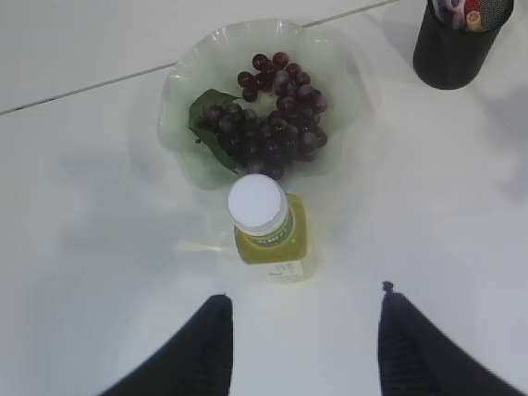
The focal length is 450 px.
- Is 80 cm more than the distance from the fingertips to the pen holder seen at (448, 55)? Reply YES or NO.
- YES
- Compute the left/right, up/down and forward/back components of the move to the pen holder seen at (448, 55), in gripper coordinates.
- 156 mm to the right, then 49 mm up, then 411 mm forward
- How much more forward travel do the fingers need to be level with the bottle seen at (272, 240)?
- around 203 mm
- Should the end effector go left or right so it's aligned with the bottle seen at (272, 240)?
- left
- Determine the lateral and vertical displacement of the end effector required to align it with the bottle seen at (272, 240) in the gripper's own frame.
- 22 mm to the left, then 70 mm down
